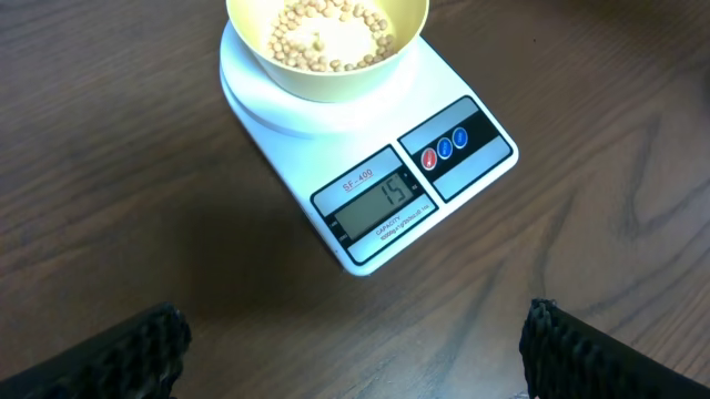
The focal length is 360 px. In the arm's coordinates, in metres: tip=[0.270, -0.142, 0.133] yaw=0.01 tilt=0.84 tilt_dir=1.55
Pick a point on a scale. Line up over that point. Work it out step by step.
Scale: at (377, 166)
Spot straight below the gripper: (346, 337)
Gap right in the image ≈ 0.019 m
Gap up in the image ≈ 0.107 m
Image right, in the arm's axes = (cos(yaw), sin(yaw)) = (cos(0.01), sin(0.01)) = (1.000, 0.010)
Image up, in the arm's axes = (-sin(yaw), cos(yaw)) = (-0.010, 1.000)
Move = gap right · image right + gap up · image up = 0.019 · (1.000, 0.010) + 0.107 · (-0.010, 1.000) = (0.018, 0.107) m
Goal = tip + move = (0.270, -0.142) + (0.018, 0.107) = (0.288, -0.035) m
Length of the move = √(0.018² + 0.107²) = 0.109 m
Lined up before the move (within 0.02 m)? 0.109 ≥ 0.02, so no
